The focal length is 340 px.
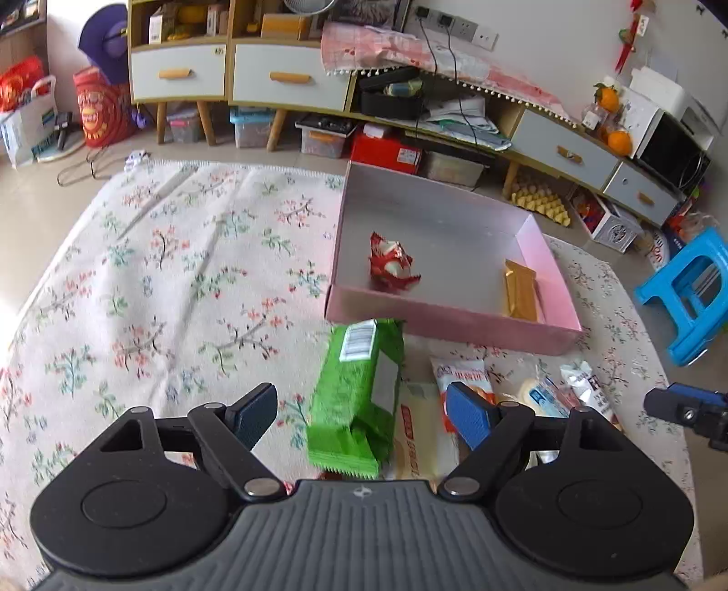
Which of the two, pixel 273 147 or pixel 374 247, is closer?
pixel 374 247

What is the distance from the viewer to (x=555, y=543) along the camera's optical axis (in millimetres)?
39

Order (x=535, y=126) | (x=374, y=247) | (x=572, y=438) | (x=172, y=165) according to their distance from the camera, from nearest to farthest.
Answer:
(x=572, y=438)
(x=374, y=247)
(x=172, y=165)
(x=535, y=126)

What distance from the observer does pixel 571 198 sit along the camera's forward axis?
4.329 feet

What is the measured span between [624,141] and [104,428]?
1.490 m

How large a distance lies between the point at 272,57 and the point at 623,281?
1472 millimetres

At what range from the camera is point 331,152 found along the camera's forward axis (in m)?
1.046

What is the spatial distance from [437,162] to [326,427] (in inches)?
41.96

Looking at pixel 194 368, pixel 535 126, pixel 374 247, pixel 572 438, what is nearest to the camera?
pixel 572 438

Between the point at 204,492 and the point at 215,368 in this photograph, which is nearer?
the point at 204,492

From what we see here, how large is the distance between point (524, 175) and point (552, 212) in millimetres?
222

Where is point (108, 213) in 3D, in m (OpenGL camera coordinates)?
(-0.288, 0.109, -0.298)

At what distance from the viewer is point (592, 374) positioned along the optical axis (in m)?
0.271

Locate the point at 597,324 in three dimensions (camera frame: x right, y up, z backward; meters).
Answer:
(0.304, -0.020, -0.359)

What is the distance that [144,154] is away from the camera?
3.023 feet

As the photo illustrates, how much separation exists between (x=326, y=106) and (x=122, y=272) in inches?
34.00

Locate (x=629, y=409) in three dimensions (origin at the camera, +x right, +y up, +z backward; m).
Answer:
(0.309, -0.115, -0.285)

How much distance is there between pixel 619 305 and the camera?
39.8cm

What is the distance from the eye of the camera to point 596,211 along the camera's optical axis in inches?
44.95

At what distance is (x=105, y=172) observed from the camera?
84.0 centimetres

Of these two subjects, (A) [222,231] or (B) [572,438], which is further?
(A) [222,231]

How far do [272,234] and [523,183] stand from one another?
1217 millimetres

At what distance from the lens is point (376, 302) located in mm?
254
